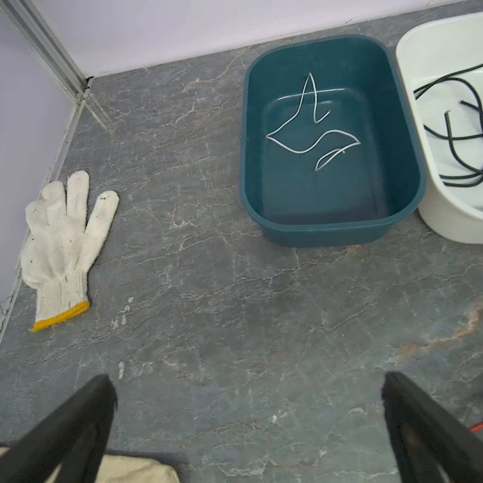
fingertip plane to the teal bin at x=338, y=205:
0.225 meters.
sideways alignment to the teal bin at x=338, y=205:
0.111 meters right.
